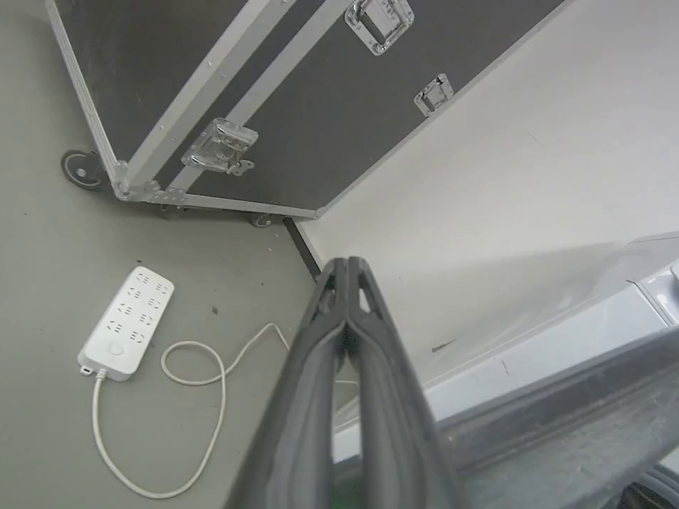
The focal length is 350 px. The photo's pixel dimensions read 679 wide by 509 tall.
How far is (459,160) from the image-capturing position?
1.087 metres

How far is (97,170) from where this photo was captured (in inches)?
32.26

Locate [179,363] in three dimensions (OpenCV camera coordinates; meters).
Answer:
(-0.333, 0.227, 0.732)

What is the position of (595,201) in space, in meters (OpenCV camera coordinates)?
(0.689, -0.144, 0.893)

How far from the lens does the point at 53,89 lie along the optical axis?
2.923 feet

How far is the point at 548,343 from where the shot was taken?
0.464 metres

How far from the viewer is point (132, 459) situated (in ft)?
1.885

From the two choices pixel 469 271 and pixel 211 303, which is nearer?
pixel 211 303

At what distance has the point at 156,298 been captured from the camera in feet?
2.452

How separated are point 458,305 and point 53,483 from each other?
97.9 cm

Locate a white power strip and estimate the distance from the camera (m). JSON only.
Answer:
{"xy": [127, 322], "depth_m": 0.672}

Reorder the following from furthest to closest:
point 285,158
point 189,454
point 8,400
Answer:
point 285,158
point 189,454
point 8,400

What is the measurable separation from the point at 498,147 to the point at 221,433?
105.2 centimetres

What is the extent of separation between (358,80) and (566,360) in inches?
26.95

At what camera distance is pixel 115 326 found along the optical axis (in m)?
0.649

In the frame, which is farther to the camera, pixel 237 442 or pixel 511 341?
pixel 237 442

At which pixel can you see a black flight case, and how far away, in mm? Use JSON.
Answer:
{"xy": [268, 84], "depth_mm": 661}

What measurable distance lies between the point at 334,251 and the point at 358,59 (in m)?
0.723

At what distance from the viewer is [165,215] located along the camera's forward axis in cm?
93.6
